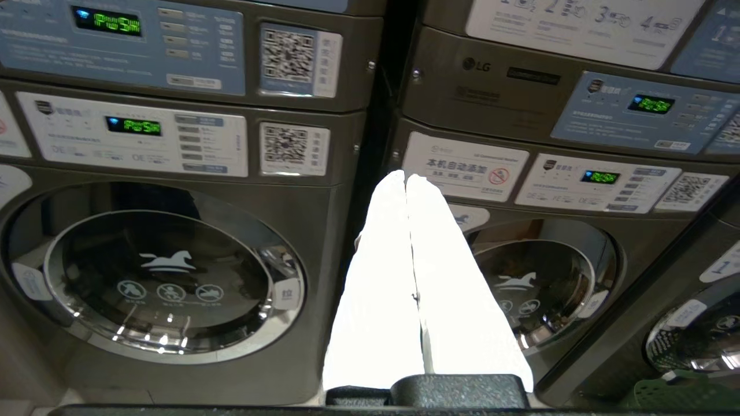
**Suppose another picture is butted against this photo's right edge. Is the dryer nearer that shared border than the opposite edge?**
yes

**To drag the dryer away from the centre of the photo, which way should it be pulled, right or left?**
right

